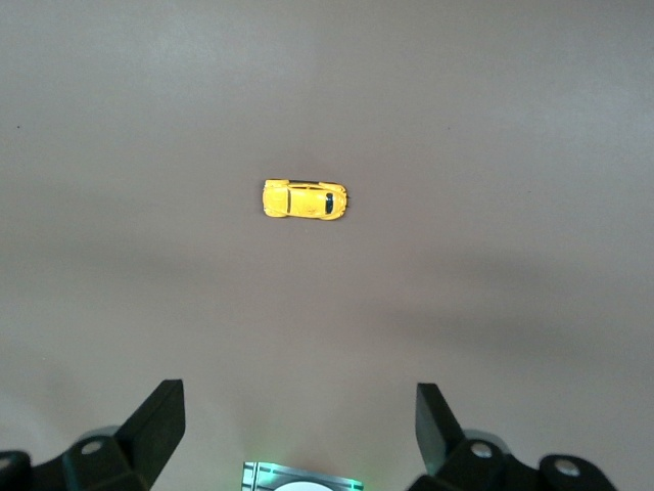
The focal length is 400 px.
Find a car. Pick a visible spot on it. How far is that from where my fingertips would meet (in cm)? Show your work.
Where the fingertips would meet: pixel (303, 391), depth ≈ 16.4 cm
Car: pixel (305, 199), depth ≈ 48.3 cm
Forward = object depth - fingertip depth = 48.3 - 16.4 = 31.9 cm
Right of the fingertips ≈ -1.9 cm
Down from the fingertips ≈ -11.7 cm
Distance = √(forward² + right² + down²) = √(31.9² + (-1.9)² + (-11.7)²) = 34.0 cm
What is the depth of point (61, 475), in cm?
9.9
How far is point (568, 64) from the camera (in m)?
0.450
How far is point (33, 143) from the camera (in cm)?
52.8
